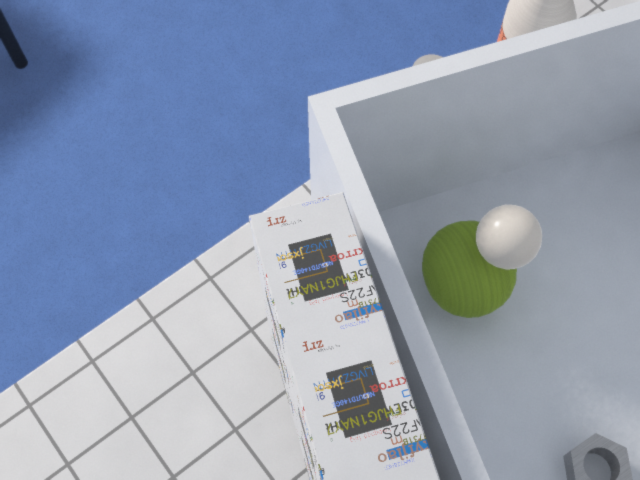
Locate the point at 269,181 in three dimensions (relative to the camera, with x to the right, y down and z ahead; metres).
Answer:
(-0.099, -0.115, 1.678)

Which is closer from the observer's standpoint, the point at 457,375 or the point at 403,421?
the point at 403,421

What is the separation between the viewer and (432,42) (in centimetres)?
181.8

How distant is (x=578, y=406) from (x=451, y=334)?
0.340ft

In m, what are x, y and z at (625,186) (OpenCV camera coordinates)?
(0.247, -0.043, 0.691)

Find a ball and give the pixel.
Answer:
[509,236]

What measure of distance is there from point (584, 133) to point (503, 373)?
206 millimetres

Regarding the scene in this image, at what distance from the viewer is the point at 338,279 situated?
1.456 feet

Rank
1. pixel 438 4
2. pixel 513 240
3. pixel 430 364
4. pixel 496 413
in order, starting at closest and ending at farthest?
pixel 430 364 < pixel 513 240 < pixel 496 413 < pixel 438 4

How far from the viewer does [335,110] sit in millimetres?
526

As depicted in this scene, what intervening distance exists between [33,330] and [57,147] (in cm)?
38.6

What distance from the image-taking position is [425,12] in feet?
6.077

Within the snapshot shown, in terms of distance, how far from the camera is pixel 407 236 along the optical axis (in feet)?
2.210

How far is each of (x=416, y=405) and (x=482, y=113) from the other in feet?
0.719

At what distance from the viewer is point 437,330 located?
640 millimetres

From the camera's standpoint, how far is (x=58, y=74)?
178.9 centimetres

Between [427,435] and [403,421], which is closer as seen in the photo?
[403,421]

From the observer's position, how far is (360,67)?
179.2 centimetres
